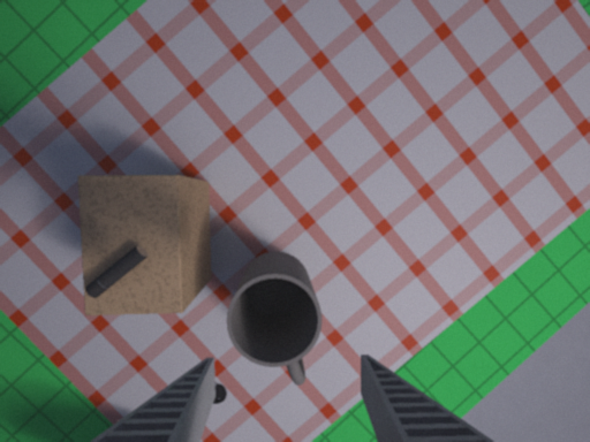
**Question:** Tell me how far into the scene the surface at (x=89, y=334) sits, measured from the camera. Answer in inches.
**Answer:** 13 in

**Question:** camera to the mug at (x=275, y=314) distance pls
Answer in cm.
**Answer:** 33 cm

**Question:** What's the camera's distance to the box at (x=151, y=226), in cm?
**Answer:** 23 cm

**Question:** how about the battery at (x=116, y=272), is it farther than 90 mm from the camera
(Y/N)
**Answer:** Y

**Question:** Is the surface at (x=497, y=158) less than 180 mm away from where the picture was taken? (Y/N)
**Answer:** N

